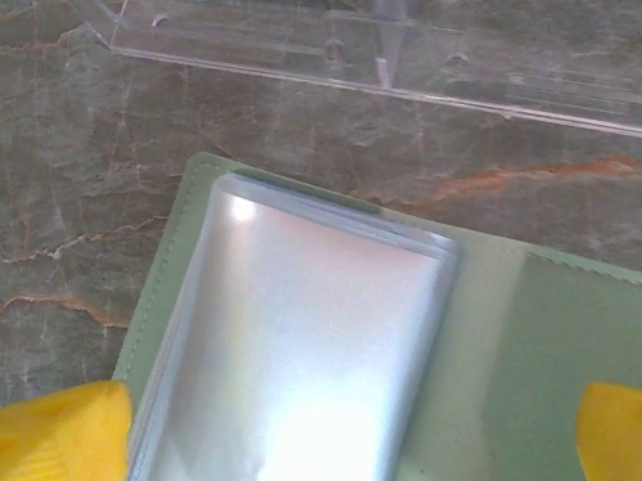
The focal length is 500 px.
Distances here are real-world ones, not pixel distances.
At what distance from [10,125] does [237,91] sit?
0.086 m

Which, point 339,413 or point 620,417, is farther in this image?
point 339,413

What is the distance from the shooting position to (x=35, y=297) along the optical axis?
16.9 centimetres

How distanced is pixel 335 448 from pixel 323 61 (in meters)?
0.110

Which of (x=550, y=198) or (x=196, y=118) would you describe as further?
(x=196, y=118)

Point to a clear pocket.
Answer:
(284, 351)

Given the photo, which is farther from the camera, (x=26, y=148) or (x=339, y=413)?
(x=26, y=148)

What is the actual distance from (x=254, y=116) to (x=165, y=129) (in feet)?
0.100

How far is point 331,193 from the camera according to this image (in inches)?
5.74

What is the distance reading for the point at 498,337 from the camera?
0.420 ft

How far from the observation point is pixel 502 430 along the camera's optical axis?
12.5 cm

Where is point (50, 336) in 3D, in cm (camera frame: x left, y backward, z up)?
(8.5, -16.5, -3.0)

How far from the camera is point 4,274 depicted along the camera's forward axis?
6.83 inches

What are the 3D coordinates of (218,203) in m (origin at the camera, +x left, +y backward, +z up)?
(0.029, -0.145, 0.011)

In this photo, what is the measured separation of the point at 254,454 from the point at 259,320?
0.035 m

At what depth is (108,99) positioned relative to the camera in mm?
172

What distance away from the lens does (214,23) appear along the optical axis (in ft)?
0.539

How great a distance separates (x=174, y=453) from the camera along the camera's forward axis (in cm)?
14.4

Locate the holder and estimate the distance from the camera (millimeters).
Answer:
[555,351], 124 millimeters
